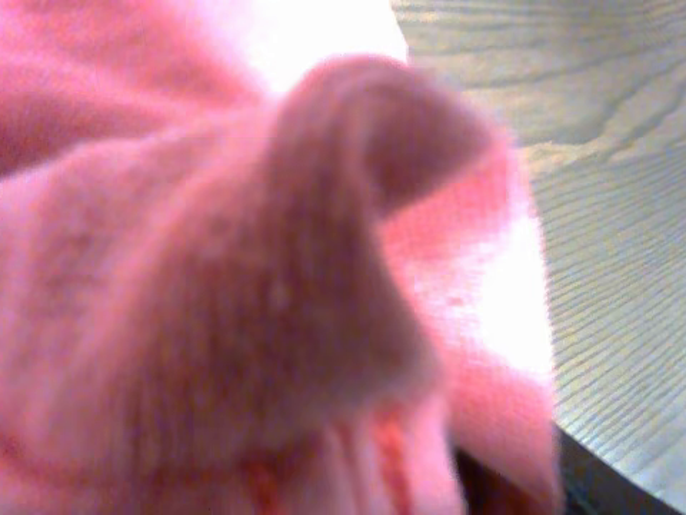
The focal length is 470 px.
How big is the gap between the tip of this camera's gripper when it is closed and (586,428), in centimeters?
17.3

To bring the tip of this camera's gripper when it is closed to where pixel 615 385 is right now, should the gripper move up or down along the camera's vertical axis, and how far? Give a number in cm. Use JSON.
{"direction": "down", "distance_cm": 3.2}

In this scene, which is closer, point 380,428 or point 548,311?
point 380,428

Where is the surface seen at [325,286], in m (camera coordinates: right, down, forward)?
(-0.003, 0.005, 0.080)

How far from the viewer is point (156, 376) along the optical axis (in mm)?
80

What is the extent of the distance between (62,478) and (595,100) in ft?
0.93

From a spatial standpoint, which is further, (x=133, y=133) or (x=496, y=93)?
(x=496, y=93)

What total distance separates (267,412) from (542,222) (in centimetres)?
18.3

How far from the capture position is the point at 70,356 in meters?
0.09

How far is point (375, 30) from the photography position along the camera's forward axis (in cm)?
18.4

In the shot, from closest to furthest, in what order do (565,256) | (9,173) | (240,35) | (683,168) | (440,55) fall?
1. (9,173)
2. (240,35)
3. (440,55)
4. (565,256)
5. (683,168)

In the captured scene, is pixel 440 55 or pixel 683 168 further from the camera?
pixel 683 168

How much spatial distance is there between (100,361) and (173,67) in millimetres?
96

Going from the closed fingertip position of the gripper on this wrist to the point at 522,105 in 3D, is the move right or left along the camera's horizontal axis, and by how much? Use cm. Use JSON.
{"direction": "right", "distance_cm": 8.3}

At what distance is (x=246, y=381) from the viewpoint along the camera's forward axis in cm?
7.8

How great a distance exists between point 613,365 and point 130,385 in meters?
0.23

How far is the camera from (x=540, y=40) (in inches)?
9.26

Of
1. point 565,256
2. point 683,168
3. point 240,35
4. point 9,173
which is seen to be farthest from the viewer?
point 683,168

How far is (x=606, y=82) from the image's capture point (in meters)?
0.26

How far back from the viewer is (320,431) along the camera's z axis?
0.249 ft

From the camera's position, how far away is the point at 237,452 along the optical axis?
7.7 centimetres

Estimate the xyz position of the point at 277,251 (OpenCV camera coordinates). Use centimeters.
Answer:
(-1.1, -0.1, 8.1)

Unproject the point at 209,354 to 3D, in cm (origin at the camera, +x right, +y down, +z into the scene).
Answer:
(-2.2, 1.6, 7.9)

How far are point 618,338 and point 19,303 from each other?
0.838 feet

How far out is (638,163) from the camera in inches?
10.45

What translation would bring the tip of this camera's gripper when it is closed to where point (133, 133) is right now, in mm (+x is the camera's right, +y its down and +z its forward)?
(-65, -69, 42)
